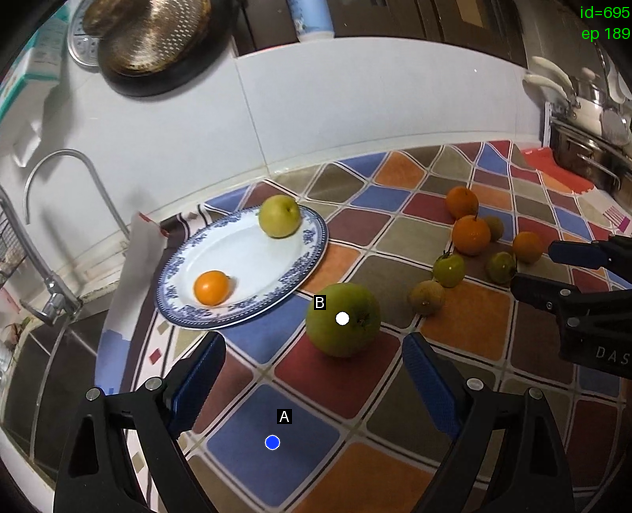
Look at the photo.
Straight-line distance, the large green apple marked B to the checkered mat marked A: 0.093 m.
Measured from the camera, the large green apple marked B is 0.141 m away.
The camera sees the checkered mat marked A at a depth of 0.124 m.
